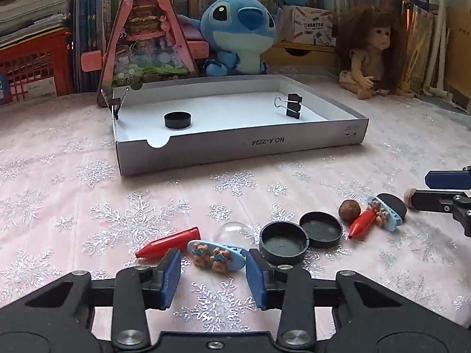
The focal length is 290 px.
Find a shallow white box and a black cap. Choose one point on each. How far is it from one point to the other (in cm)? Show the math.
Shallow white box: pixel (331, 137), depth ≈ 31.1 cm
Black cap: pixel (178, 120), depth ≈ 33.8 cm
Difference in the image plane ≈ 18.3 cm
Depth difference = 33.8 - 31.1 = 2.7 cm
Straight-line distance = √(difference in the image plane² + depth difference²) = √(18.3² + 2.7²) = 18.5 cm
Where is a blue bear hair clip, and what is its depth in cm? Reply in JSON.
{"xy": [215, 256], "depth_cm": 16.7}
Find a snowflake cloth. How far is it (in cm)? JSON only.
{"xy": [65, 194], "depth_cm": 23.0}
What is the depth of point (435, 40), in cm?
61.4
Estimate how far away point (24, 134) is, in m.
0.34
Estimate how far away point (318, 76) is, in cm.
61.0
